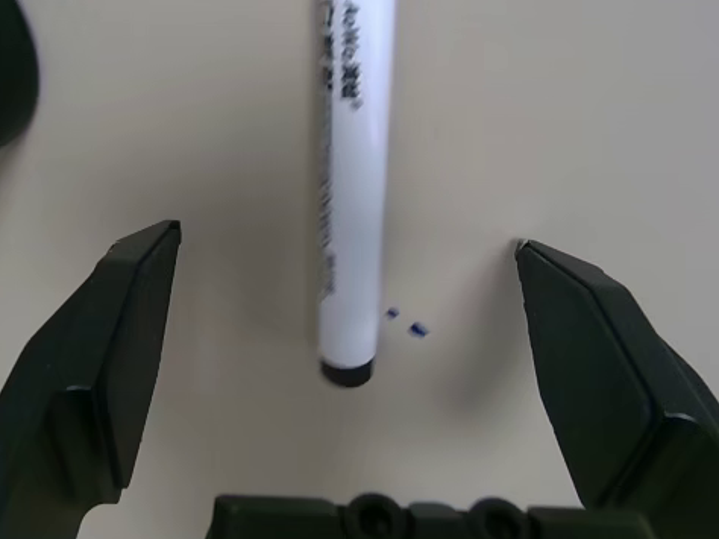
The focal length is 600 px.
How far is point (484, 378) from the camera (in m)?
0.15
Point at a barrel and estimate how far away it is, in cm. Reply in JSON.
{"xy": [354, 158], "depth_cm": 12.2}
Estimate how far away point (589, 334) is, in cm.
9.5
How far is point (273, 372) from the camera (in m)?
0.17
